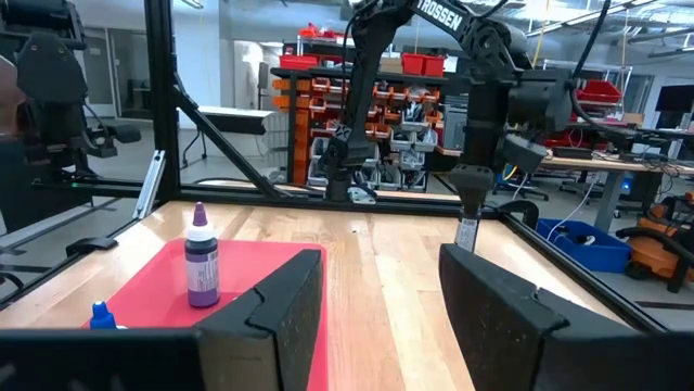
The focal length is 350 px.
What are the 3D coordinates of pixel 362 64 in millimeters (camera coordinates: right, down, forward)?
(31, -245, 654)

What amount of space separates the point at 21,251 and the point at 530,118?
2.443 m

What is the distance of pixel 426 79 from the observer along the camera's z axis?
2.090 m

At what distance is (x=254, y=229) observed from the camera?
0.637 metres

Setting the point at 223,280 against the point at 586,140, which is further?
the point at 586,140

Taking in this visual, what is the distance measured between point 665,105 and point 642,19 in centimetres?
150.1

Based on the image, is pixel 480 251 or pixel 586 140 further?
pixel 586 140

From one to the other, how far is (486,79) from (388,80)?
1757mm

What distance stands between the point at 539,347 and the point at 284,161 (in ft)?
8.274

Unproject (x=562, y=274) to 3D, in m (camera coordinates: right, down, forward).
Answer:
(0.343, 0.123, 0.553)

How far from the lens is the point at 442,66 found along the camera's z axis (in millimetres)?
2110

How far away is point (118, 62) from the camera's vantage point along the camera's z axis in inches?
151.53

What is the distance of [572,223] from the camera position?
2456mm

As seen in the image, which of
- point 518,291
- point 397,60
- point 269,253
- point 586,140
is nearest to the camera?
point 518,291

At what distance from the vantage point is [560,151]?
2.346 metres

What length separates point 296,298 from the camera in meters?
0.069

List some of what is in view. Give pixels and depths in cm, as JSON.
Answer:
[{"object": "small bottle", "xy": [467, 232], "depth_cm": 57.4}]

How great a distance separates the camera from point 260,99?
4547mm
